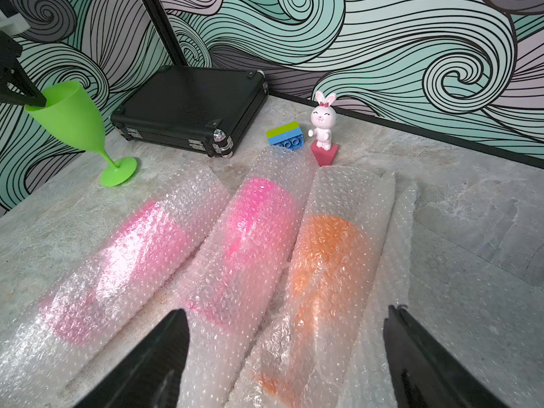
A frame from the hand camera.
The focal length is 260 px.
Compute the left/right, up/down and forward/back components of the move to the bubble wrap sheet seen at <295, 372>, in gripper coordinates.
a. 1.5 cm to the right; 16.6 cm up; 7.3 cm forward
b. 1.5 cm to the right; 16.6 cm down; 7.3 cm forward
b
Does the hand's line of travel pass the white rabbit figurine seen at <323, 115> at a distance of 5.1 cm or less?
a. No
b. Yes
a
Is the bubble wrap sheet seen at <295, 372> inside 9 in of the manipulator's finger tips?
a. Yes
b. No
a
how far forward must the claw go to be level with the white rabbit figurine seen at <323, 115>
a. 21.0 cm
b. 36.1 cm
b
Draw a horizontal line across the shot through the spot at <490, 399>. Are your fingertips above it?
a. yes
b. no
a
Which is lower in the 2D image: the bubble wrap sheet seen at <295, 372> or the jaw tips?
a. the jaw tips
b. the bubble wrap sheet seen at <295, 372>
b
